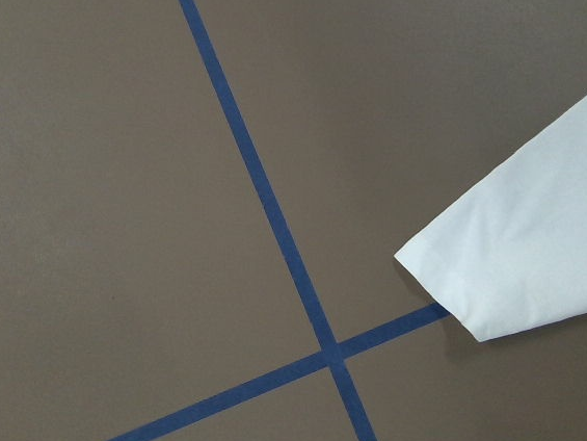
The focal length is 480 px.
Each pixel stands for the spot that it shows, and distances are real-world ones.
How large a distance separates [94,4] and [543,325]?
367 mm

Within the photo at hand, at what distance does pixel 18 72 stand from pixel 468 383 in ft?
1.19

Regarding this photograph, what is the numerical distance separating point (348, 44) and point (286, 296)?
0.566 feet

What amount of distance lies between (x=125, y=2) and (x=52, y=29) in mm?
56

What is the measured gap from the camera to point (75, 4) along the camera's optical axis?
13.67 inches

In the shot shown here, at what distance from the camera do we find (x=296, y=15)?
1.086 feet

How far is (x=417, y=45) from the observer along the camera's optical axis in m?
0.32

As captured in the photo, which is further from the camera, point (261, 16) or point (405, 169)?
point (261, 16)

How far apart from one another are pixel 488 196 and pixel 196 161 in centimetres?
18.6

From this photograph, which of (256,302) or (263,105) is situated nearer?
(256,302)

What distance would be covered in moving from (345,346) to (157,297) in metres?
0.12

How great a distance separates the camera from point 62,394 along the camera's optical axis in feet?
0.98

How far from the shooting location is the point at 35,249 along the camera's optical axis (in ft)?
1.04

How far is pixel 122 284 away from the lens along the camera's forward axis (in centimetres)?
30.8

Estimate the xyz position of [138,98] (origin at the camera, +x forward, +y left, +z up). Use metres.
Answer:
(0.330, 0.106, 0.084)

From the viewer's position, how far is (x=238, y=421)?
0.944ft

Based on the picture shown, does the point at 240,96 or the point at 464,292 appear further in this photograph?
the point at 240,96

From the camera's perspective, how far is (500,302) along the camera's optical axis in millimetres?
281

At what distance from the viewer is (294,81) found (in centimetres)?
32.2

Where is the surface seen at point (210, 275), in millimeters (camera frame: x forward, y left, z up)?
(304, 52, -34)

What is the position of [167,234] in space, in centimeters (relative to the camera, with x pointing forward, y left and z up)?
(31.1, 8.1, -0.9)
